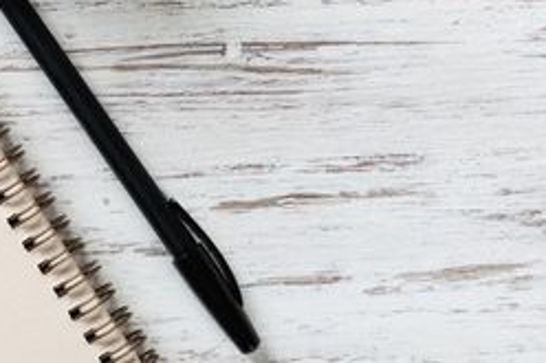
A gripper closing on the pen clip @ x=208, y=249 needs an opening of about 0.4 cm.
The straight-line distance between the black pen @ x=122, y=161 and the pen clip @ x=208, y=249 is 4.1 cm.
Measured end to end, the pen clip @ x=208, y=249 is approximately 4.1 cm.
